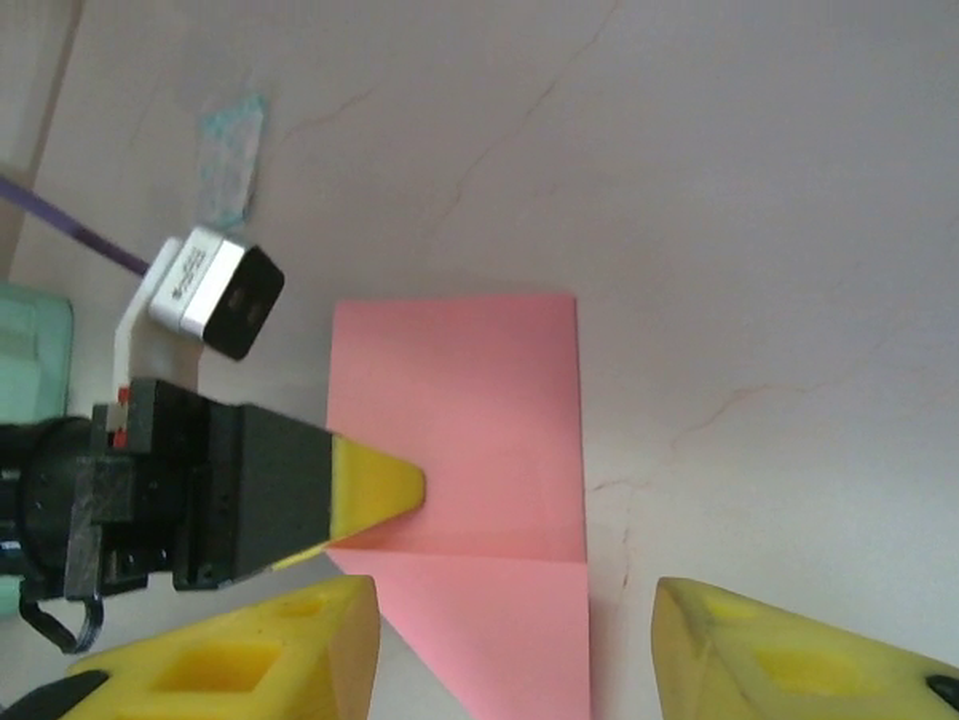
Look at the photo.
**Question:** What is the distance between the camera and the slim salmon-pink paper plane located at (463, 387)?
**Answer:** About 9.7in

**Question:** Estimate the left/right move needed to align the gripper with the slim salmon-pink paper plane.
**Answer:** 0.8in left

